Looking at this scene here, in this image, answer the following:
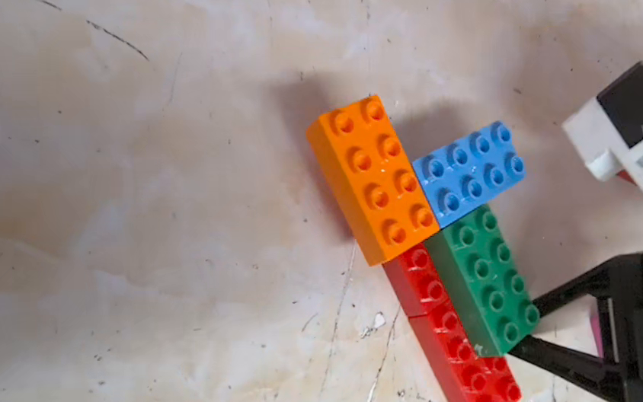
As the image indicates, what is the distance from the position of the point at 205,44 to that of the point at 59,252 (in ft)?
0.332

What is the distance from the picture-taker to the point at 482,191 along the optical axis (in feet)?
0.775

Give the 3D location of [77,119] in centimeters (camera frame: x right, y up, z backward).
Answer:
(-8.9, 2.7, -22.6)

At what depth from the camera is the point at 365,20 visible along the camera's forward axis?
285 millimetres

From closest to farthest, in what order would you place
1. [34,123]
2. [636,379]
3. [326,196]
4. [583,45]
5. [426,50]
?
[636,379] < [34,123] < [326,196] < [426,50] < [583,45]

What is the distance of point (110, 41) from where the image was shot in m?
0.237

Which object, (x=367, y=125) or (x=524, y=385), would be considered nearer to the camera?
(x=367, y=125)

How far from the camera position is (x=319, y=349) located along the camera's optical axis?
0.235 meters

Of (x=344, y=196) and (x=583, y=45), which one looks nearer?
(x=344, y=196)

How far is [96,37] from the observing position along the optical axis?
0.236m

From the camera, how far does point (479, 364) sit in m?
0.237

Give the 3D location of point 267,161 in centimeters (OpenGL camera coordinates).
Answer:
(-2.1, 1.6, -24.8)

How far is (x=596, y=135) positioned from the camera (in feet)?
0.730

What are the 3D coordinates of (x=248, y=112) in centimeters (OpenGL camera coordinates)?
(-2.9, 3.6, -25.1)

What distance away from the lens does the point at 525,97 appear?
31.8cm

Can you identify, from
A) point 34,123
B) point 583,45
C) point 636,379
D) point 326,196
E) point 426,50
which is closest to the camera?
point 636,379

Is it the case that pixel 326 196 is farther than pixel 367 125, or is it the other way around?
pixel 326 196

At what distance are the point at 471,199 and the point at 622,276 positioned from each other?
0.248 feet

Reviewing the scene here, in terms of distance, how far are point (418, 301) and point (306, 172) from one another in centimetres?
7.8

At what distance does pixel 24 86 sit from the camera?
0.223 meters

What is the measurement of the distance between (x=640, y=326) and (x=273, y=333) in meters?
0.157

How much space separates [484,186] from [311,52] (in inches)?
4.16

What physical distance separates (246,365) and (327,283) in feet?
0.162
